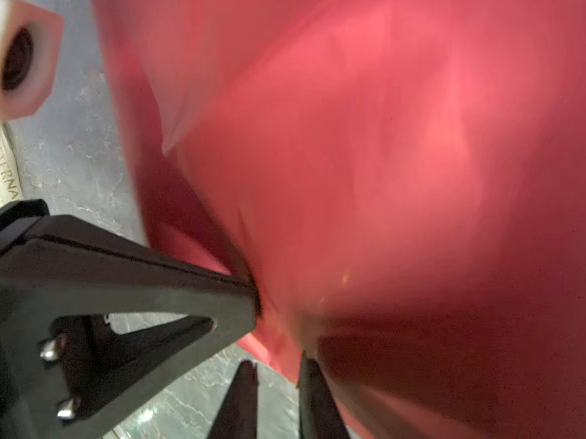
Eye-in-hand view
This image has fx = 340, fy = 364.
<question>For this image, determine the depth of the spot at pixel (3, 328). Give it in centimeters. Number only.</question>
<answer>9.2</answer>
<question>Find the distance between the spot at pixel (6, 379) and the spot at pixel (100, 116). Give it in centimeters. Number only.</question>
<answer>13.8</answer>
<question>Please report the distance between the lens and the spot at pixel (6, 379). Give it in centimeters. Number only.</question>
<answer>9.8</answer>
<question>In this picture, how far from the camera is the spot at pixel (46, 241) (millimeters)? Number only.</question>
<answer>107</answer>
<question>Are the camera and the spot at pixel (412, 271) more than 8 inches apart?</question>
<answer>no</answer>
